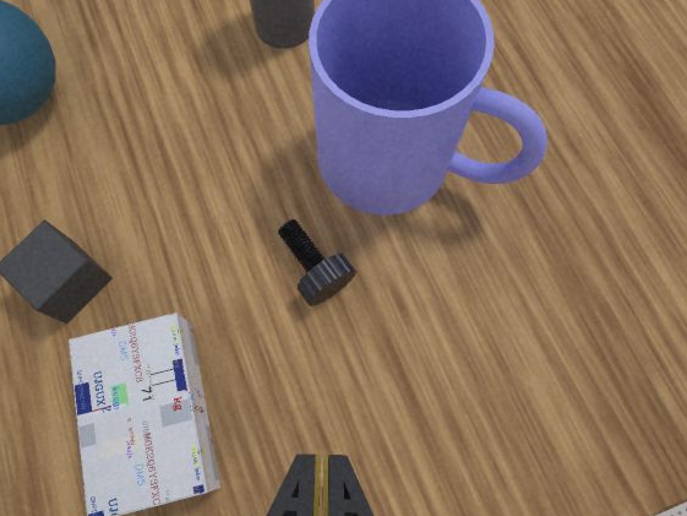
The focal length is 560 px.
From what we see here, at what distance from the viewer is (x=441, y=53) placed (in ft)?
0.878

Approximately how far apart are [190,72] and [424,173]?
16.3 cm

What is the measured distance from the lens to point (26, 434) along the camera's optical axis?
26.5cm

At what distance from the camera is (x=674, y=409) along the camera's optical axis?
0.893 ft

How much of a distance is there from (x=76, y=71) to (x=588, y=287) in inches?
12.45

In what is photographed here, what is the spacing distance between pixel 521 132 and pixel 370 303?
4.29 inches

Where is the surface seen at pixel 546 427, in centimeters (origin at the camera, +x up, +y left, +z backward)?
(-8.0, -9.5, -26.9)

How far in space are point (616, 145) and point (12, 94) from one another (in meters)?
0.324

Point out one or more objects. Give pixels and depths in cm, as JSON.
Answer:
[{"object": "box", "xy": [141, 417], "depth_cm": 24.0}, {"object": "mug", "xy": [407, 66], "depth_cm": 29.0}, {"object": "cylinder", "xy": [281, 1], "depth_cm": 29.9}, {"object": "bolt", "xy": [319, 270], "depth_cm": 26.3}, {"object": "block", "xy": [53, 272], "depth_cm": 25.7}]

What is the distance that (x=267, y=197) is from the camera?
0.305 meters

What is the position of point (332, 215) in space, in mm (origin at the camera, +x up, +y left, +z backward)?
(23, 6, -302)

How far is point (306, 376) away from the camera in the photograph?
10.83 inches

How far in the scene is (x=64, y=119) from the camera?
1.050 feet

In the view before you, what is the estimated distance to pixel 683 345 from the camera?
0.282 meters

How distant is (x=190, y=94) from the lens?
0.325 meters
